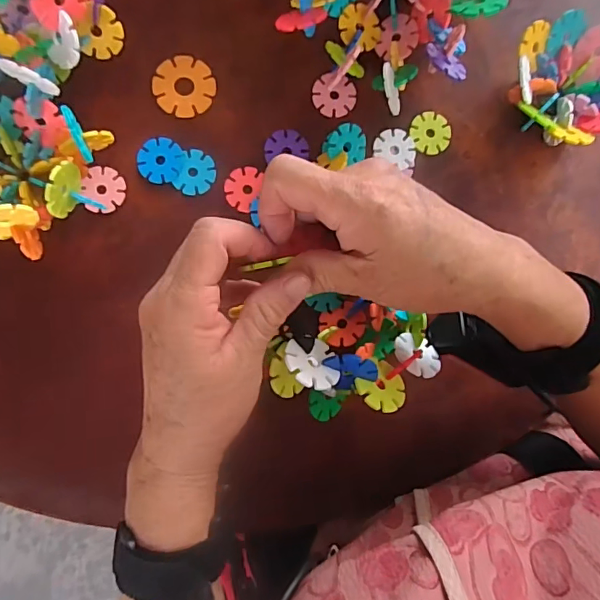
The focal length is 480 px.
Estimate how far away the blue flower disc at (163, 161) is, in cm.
33.8
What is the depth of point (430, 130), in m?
0.355
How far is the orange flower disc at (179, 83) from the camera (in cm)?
34.4
